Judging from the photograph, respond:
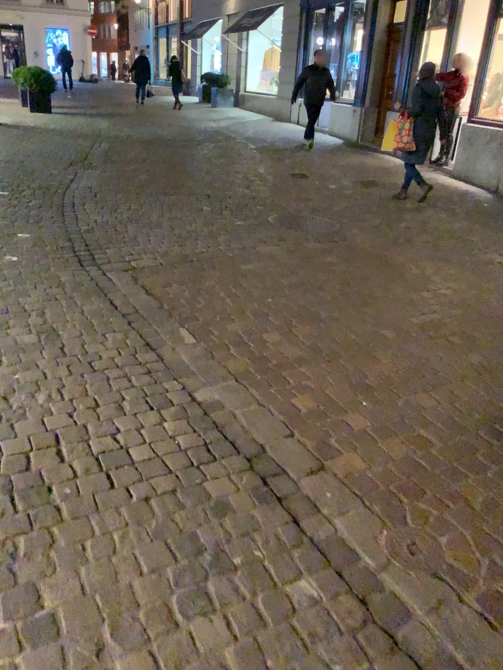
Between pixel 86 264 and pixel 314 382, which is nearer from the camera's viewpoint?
pixel 314 382

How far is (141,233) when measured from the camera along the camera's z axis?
183 inches

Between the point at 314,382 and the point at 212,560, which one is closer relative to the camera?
the point at 212,560

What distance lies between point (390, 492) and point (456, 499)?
0.74ft

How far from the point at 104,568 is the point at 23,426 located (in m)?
0.79

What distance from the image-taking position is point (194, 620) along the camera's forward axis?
1452 mm

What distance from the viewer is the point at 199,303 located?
340 cm

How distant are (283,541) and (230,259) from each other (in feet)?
9.01

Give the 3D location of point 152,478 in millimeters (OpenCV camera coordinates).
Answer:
(-343, 527, 1936)

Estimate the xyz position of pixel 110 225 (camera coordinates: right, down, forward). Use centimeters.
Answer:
(-121, -89, 480)

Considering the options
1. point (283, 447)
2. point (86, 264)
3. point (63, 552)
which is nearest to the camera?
point (63, 552)

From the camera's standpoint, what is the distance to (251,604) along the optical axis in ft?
4.98

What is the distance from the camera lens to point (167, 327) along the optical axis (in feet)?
10.1

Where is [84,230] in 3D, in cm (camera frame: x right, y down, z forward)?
(-138, -81, 461)

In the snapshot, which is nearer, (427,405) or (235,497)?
(235,497)

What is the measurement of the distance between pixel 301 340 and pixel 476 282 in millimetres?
1860

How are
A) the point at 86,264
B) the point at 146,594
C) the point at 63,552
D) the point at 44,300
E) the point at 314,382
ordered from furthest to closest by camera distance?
1. the point at 86,264
2. the point at 44,300
3. the point at 314,382
4. the point at 63,552
5. the point at 146,594

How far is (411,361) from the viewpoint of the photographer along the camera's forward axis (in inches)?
114

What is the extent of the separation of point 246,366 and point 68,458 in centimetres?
101

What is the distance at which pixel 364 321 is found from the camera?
10.9 ft

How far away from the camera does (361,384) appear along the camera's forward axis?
2635mm

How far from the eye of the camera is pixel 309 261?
4.27 meters

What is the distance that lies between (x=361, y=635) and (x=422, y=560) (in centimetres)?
35
